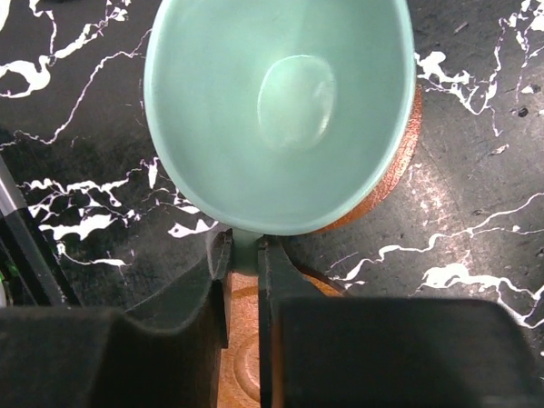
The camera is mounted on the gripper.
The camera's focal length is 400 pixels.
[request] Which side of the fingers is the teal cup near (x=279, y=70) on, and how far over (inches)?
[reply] 0.5 in to the right
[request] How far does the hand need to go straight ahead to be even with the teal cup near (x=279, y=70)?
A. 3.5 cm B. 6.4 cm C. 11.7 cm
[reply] B
